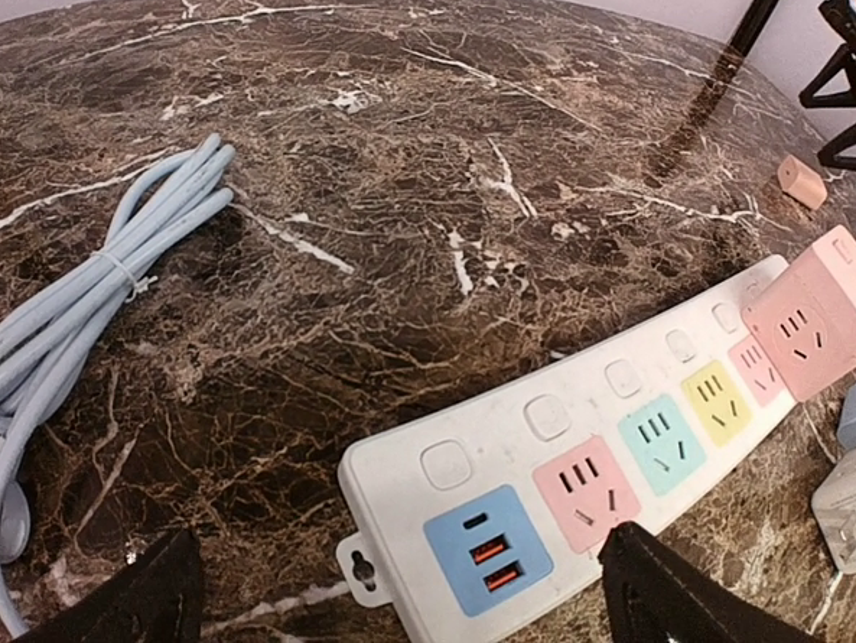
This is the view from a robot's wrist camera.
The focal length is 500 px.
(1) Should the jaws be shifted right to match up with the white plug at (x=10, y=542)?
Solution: Nope.
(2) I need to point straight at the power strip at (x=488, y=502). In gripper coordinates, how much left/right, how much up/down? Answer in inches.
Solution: Right 1.0 in and down 1.3 in.
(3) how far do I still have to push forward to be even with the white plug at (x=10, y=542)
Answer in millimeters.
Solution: Approximately 14 mm.
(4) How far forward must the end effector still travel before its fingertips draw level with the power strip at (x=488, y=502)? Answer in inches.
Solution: Approximately 1.8 in.
